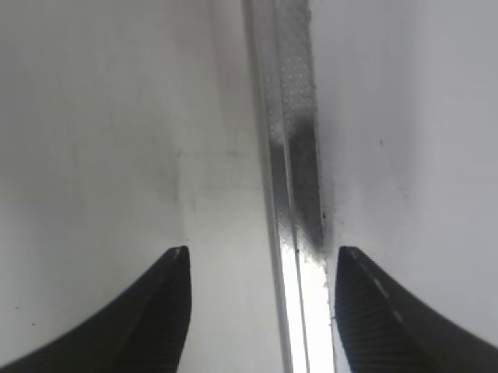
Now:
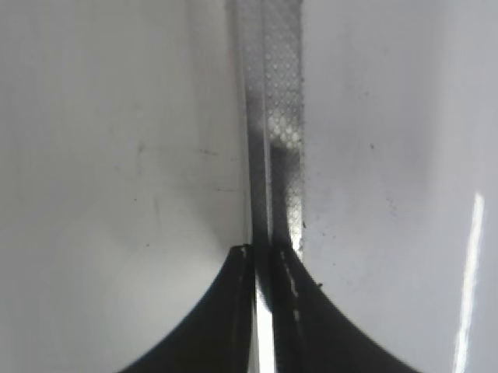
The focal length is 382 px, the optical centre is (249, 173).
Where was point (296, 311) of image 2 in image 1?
on the gripper
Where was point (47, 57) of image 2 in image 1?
[108, 82]
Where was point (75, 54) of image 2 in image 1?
[129, 79]
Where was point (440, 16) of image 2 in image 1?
[428, 31]
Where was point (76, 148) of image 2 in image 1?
[131, 154]
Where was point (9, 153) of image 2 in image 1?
[78, 161]
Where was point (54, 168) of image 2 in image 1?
[113, 172]
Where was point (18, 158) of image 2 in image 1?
[85, 164]
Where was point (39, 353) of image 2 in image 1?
hidden
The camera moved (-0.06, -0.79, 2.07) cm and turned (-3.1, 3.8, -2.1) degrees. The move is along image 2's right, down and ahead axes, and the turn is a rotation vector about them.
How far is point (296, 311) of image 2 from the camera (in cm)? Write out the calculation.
Match in image 1: it moves with the camera, so can't triangulate
Depth ≈ 8.1 cm
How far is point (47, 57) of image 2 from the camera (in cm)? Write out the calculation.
Match in image 1: (108, 82)
Lens distortion: small
With the camera's turn undone = (108, 82) rotated by (3.1, -3.8, 2.1) degrees = (80, 51)
Shift in x = 80 - 47 = 33 px
Pixels from centre = 80 - 249 = -169 px
Depth = (focal length * move right - pixels from centre * move ahead) / shift = (382 * (-0.06) - (-169) * 2.07) / 33 = (-22.92 - (-349.83)) / 33 = 326.91 / 33 = 9.9 cm
